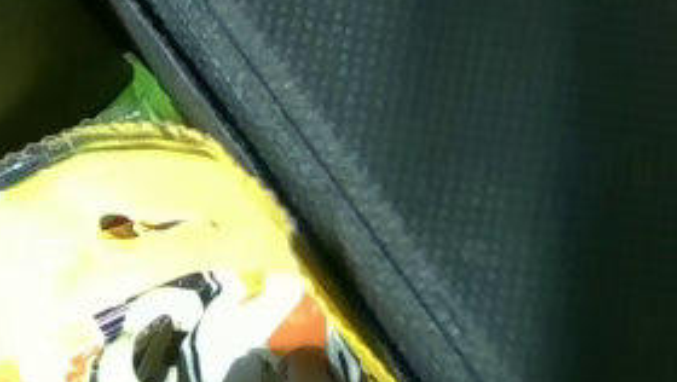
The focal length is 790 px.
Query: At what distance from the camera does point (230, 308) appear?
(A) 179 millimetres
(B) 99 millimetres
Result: B
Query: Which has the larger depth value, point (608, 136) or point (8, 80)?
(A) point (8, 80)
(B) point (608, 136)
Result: A
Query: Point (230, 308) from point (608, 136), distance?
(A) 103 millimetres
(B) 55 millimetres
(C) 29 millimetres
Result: B
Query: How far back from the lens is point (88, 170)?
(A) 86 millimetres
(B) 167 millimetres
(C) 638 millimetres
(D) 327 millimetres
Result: A
